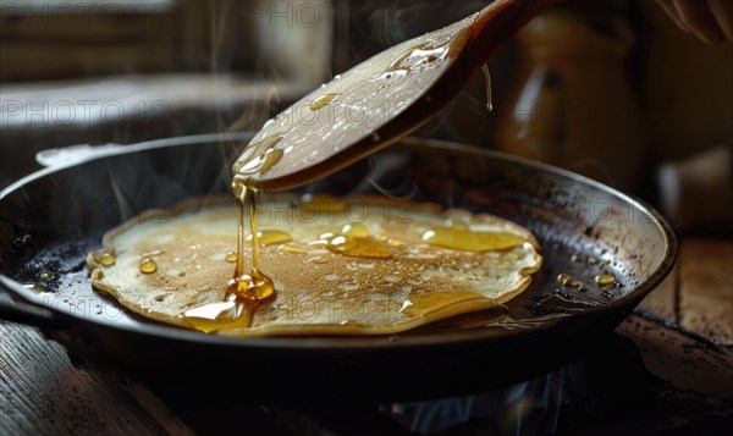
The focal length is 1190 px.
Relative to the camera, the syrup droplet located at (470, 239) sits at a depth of 513mm.
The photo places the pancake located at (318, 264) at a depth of 469mm.
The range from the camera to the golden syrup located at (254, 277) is 443mm.
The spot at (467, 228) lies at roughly 530mm from the camera.
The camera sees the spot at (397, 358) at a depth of 367mm.
